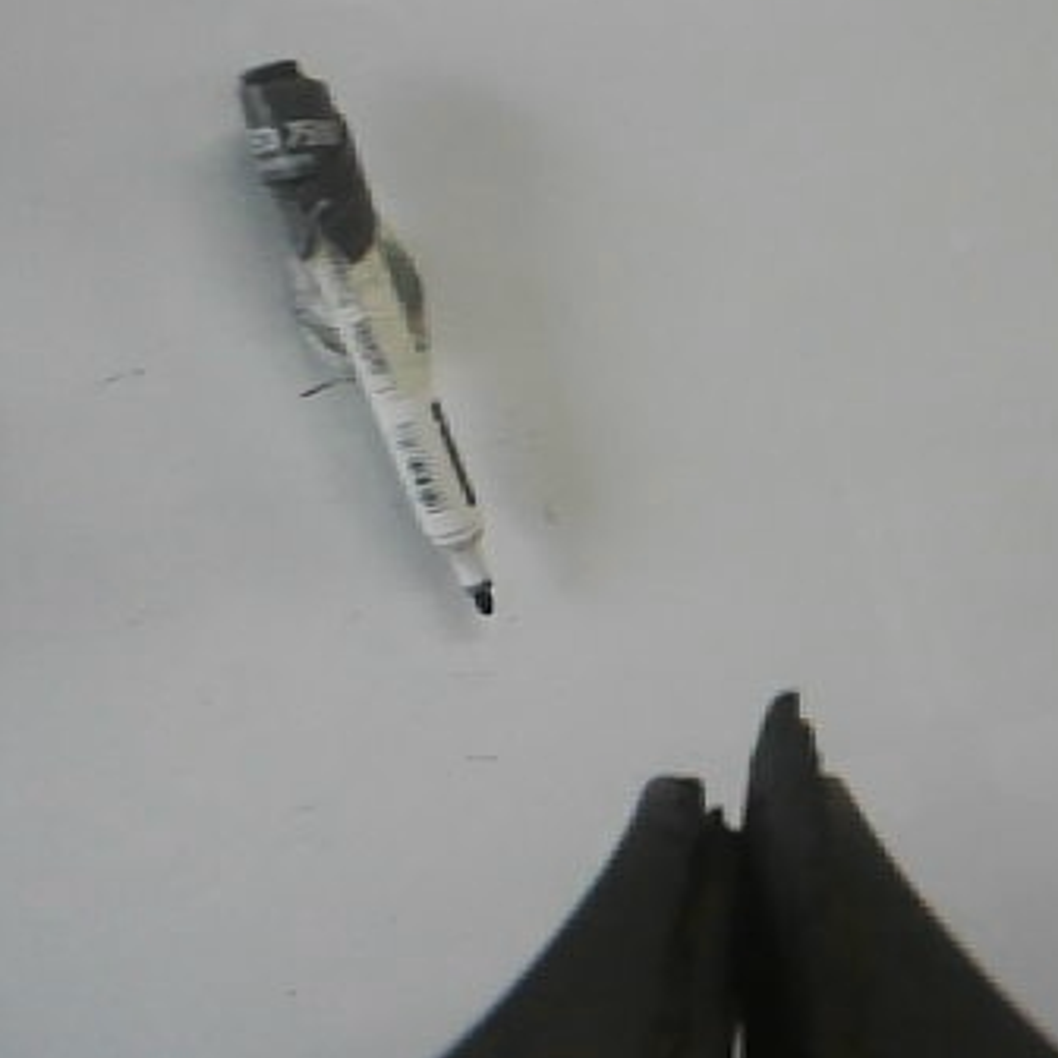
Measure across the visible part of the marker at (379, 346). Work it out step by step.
True span ≈ 13.8 cm
Endpoints: (266, 63), (487, 616)
Span in pixels = √((487 − 266)² + (616 − 63)²) = 596 px
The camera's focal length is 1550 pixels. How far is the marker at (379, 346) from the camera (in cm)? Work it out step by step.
Depth = focal length × true span / span in pixels = 1550 × 13.8 / 596 = 35.9 cm
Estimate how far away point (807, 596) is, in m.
0.42
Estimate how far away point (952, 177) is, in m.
0.40
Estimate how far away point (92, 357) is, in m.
0.36
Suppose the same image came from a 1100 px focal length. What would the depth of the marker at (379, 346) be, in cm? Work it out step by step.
Depth = focal length × true span / span in pixels = 1100 × 13.8 / 596 = 25.5 cm
